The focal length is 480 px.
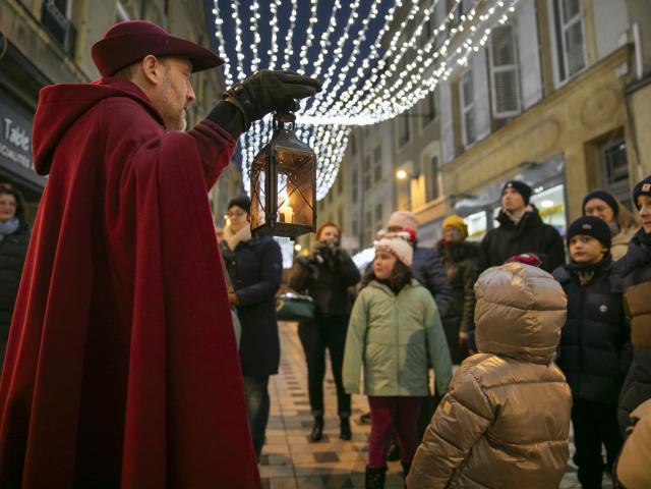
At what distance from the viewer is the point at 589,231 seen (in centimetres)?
316

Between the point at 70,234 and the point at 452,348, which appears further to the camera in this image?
the point at 452,348

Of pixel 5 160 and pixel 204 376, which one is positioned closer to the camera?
pixel 204 376

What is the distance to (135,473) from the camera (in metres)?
1.01

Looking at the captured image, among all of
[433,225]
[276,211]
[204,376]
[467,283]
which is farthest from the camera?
[433,225]

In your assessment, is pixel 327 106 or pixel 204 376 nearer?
pixel 204 376

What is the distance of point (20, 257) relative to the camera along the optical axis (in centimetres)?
349

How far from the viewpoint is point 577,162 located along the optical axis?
9422 mm

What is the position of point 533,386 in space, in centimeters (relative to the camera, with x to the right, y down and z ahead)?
(90, 62, 210)

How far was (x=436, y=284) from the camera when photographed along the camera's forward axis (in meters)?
4.28

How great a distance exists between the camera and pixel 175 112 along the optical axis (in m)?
1.52

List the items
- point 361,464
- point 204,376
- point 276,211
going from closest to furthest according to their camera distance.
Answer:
point 204,376
point 276,211
point 361,464

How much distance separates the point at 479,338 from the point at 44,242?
1.79m

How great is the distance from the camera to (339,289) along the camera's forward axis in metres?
4.75

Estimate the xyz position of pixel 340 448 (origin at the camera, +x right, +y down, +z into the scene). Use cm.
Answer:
(13, 177, 420)

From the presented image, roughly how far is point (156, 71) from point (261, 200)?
1.69 feet

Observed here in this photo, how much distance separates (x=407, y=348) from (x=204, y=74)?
21.0 m

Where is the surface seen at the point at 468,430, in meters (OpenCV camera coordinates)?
(0.60, 0.77, 2.02)

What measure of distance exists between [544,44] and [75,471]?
11.9 meters

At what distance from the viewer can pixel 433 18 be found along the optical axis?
1550 centimetres

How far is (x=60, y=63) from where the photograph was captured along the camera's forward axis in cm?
845

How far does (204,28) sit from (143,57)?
2359cm

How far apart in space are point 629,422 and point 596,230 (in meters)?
1.24
